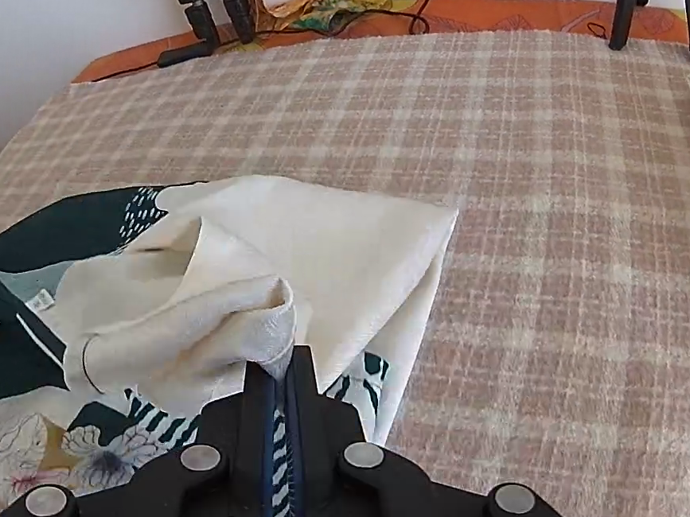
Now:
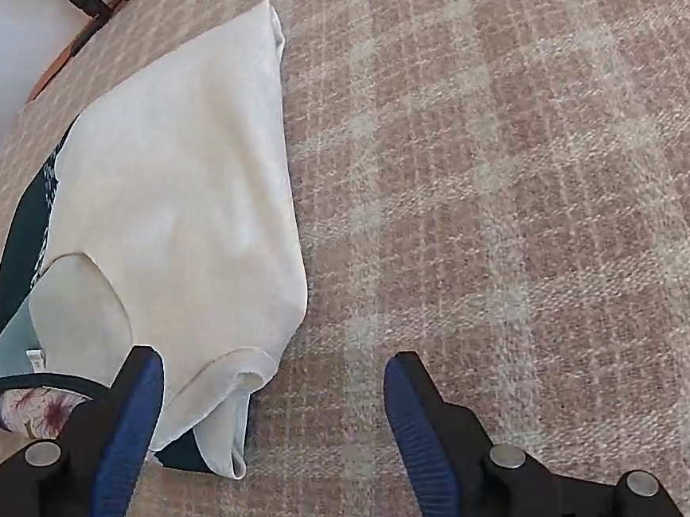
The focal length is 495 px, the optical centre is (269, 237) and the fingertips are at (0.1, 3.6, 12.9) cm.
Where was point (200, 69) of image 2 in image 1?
[361, 237]
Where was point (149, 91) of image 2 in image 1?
[290, 217]
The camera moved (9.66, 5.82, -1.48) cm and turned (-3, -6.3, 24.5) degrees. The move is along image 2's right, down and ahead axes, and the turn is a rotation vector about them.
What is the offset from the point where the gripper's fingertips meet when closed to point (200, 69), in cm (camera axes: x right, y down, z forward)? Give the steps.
Match in image 1: (361, 237)
Lens distortion: small
With the camera's turn undone = (361, 237) rotated by (3, 6.3, -24.5) degrees = (403, 160)
Disparity in x = 403 - 200 = 203 px
Pixels from centre = 403 - 269 = 134 px
Depth = (focal length * move right - pixels from centre * move ahead) / disparity = (495 * 9.66 - 134 * (-1.48)) / 203 = (4781.7 - (-198.32)) / 203 = 4980.02 / 203 = 24.5 cm
Right of the camera ≈ -3.6 cm
Down from the camera ≈ -8.7 cm
Offset = (right, down, depth) - fingertips = (-3.6, -8.7, 24.5) - (0.1, 3.6, 12.9) = (-3.7, -12.3, 11.6) cm
Is that point where the fingertips would close? no
